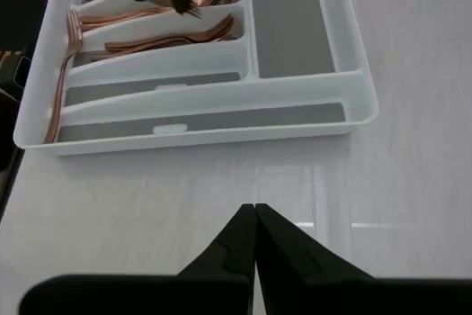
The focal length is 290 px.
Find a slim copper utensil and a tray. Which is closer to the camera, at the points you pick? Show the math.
Slim copper utensil: pixel (201, 36), depth: about 38.2 cm
Tray: pixel (271, 85), depth: about 32.1 cm
Comparison: 32.1 < 38.2
Answer: tray
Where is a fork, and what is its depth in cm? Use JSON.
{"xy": [74, 22], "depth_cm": 41.2}
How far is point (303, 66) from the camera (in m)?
0.369
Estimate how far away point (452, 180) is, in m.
0.300
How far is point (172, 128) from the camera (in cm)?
35.2
